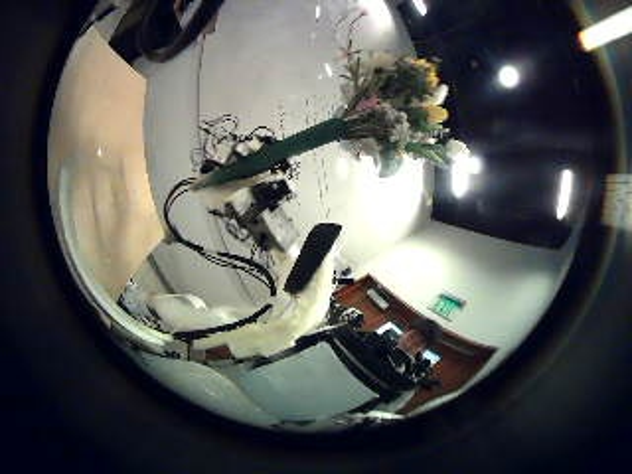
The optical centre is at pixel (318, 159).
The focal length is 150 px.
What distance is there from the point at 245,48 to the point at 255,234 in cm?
138.1

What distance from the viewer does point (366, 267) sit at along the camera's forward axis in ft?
4.63

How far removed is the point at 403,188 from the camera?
1.64 metres

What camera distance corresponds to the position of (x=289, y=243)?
0.20 meters

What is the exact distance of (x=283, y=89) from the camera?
1.11 meters

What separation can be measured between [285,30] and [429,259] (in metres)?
2.83

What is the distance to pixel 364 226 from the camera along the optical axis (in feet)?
4.75

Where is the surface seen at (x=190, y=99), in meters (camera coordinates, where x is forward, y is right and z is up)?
(0.826, -0.936, 0.444)

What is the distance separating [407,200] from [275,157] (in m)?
1.97

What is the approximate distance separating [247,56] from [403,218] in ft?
7.89

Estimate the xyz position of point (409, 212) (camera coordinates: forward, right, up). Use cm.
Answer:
(171.8, 120.7, -68.8)

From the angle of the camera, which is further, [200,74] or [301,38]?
[301,38]

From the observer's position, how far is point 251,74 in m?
1.01

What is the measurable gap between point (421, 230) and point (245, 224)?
2.43 metres

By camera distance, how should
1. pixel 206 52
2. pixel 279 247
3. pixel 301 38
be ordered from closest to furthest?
1. pixel 279 247
2. pixel 206 52
3. pixel 301 38

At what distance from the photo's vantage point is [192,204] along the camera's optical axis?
86.2cm

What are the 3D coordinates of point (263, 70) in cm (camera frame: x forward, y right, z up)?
(104.3, -43.8, 72.3)

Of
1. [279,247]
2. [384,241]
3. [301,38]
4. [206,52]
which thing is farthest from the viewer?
[384,241]

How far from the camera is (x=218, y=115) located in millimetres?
926

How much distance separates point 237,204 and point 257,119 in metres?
0.98

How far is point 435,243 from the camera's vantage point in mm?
1429

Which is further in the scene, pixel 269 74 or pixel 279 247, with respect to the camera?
pixel 269 74

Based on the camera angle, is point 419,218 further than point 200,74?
Yes
